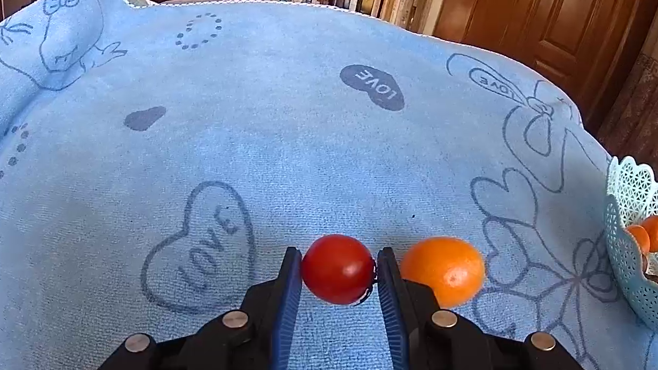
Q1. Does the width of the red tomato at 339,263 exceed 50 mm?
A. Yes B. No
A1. B.

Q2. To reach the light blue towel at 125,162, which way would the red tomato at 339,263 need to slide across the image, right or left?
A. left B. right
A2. A.

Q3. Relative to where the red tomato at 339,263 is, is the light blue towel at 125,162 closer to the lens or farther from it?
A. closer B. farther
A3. B.

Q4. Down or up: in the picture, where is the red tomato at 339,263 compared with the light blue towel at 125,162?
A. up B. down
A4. B.

